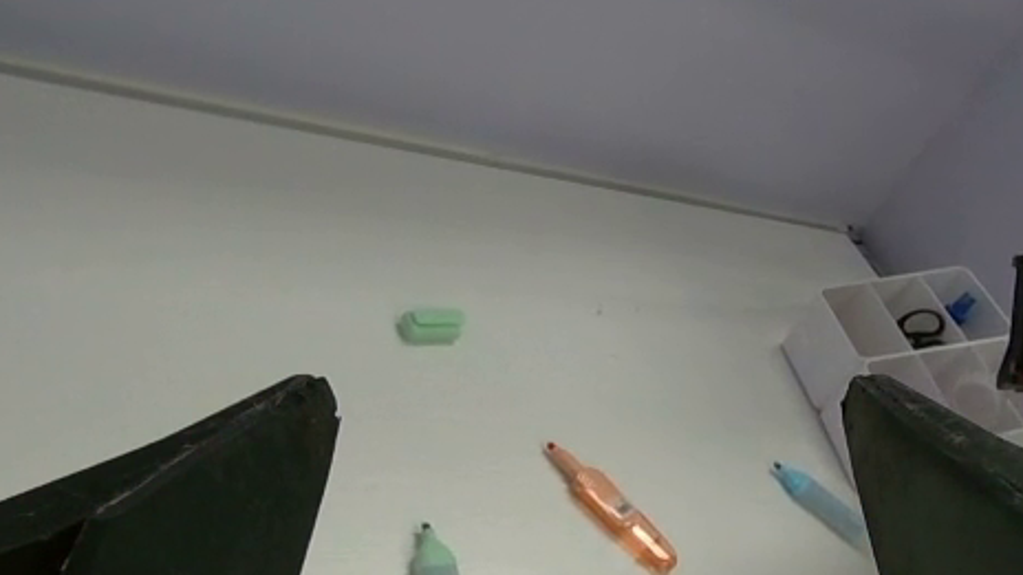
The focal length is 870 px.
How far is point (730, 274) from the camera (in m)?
0.90
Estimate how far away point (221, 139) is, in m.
0.68
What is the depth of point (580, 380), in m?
0.67
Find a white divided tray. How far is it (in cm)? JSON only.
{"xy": [847, 333], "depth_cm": 81.6}
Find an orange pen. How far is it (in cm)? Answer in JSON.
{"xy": [594, 487], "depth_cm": 57.6}
